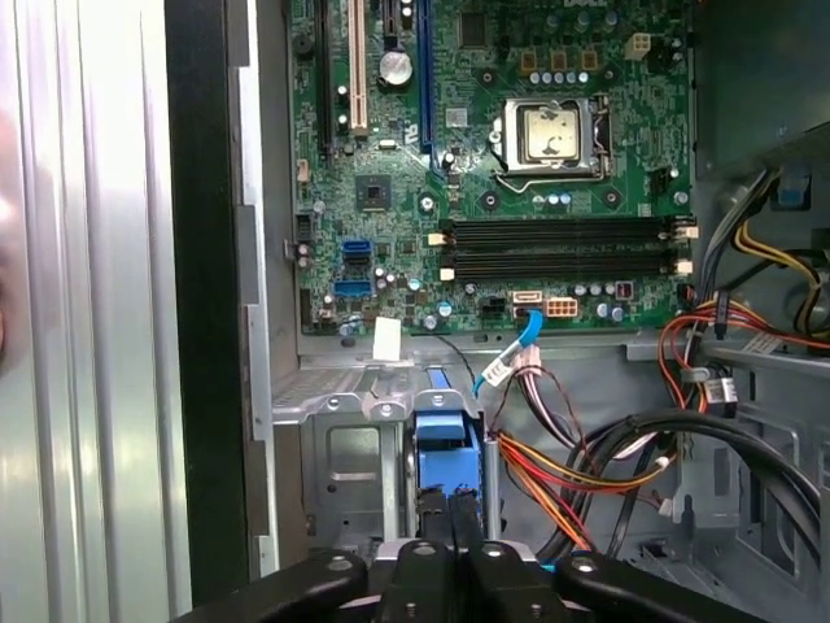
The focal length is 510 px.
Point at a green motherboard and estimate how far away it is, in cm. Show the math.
Location: (490, 148)
Edges: (296, 167), (689, 162)
Apparent span = √((689 - 296)² + (167 - 162)²) = 393 px
True span ≈ 24.5 cm
Distance from the camera = focal length × true span / apparent span = 510 × 24.5 / 393 = 31.8 cm
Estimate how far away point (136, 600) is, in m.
0.343
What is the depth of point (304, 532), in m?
0.314
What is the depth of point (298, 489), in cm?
30.9
